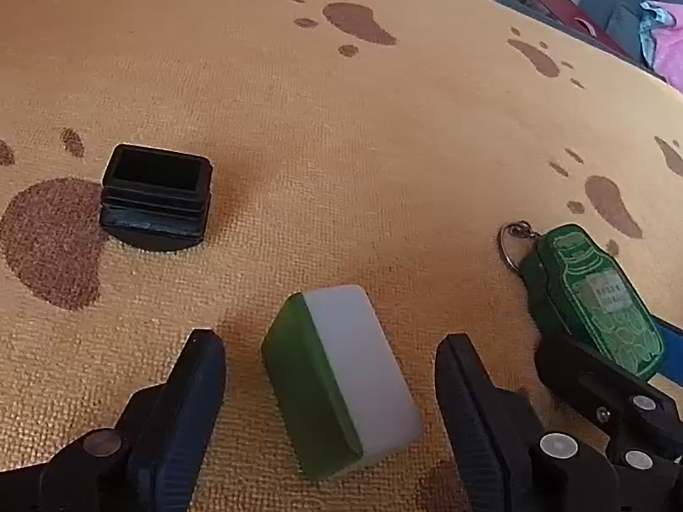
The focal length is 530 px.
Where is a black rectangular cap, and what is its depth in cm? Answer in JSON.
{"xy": [155, 196], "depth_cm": 12.8}
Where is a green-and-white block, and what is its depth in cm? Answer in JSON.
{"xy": [344, 382], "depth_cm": 10.7}
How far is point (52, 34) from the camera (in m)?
0.19
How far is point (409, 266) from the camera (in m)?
0.17
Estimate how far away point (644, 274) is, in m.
0.22
